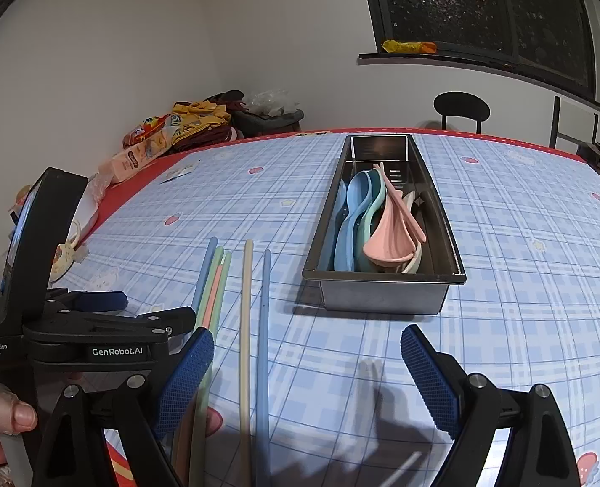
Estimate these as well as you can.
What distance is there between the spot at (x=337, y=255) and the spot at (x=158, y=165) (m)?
0.703 m
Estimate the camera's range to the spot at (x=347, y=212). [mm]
257 mm
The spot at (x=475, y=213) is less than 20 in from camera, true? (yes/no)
Yes
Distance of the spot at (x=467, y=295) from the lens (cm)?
16.0 cm
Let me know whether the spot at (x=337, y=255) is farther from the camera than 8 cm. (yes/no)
Yes
